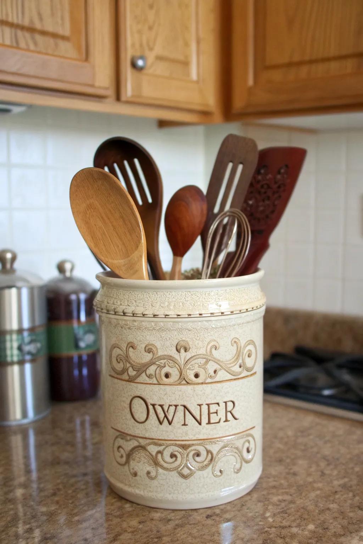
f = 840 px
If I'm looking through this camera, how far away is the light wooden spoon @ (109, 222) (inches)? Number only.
26.6
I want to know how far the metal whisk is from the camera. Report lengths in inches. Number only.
28.5
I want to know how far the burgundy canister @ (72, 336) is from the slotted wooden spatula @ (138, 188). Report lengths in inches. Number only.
10.5
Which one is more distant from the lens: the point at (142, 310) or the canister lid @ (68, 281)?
canister lid @ (68, 281)
